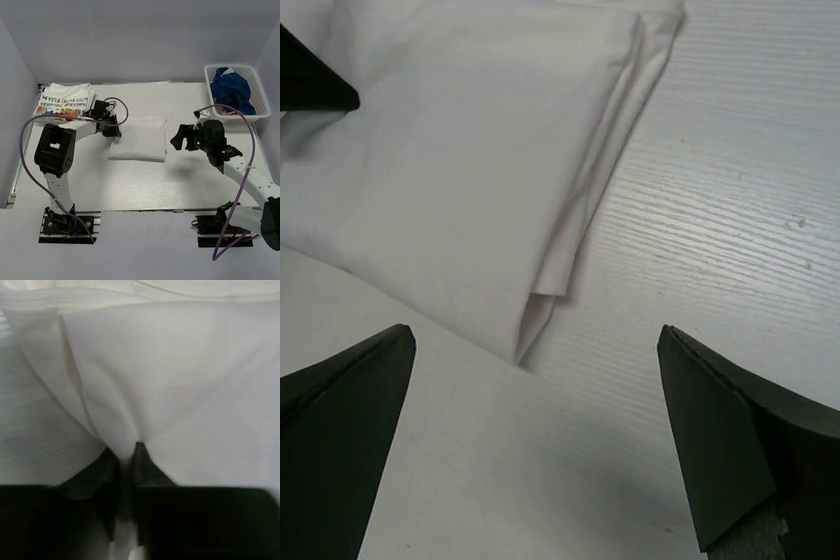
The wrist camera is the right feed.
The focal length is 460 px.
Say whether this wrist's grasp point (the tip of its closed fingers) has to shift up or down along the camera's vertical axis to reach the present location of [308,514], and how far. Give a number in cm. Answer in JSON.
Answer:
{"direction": "down", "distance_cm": 2.6}

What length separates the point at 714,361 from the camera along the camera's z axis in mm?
111

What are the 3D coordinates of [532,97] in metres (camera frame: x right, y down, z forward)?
(-0.018, -0.121, 0.303)

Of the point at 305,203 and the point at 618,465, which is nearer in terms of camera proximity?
the point at 618,465

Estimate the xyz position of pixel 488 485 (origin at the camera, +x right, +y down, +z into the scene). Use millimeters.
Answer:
(-45, 129, 282)

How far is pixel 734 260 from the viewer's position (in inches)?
9.74

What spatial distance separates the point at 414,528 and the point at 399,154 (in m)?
0.261

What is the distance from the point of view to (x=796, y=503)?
0.219ft

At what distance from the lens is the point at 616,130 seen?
0.918ft

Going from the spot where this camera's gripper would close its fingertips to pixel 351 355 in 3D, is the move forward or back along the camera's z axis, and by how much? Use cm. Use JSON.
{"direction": "back", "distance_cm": 3.8}

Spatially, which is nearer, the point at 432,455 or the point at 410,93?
the point at 432,455

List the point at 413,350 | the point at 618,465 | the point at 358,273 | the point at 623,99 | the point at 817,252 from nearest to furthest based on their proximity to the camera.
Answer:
the point at 413,350
the point at 817,252
the point at 618,465
the point at 623,99
the point at 358,273

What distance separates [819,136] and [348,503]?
263 mm

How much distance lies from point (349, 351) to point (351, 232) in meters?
0.251

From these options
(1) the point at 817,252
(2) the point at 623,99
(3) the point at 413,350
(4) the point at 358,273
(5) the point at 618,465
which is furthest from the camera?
(4) the point at 358,273

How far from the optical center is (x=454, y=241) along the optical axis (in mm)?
311

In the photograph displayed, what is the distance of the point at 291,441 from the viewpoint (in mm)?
80

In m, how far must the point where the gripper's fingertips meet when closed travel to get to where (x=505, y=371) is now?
0.145

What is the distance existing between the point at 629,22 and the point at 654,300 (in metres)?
0.174

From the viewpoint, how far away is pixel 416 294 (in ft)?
1.031

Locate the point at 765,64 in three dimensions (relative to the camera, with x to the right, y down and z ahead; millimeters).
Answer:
(113, -119, 254)

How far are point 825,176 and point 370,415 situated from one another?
0.239 meters

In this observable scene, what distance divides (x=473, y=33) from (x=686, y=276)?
0.757 feet

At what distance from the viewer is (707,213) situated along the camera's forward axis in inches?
10.05

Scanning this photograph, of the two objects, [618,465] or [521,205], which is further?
[521,205]

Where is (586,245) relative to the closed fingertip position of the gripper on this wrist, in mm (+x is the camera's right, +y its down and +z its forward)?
(24, -40, 129)

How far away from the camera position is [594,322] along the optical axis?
270mm
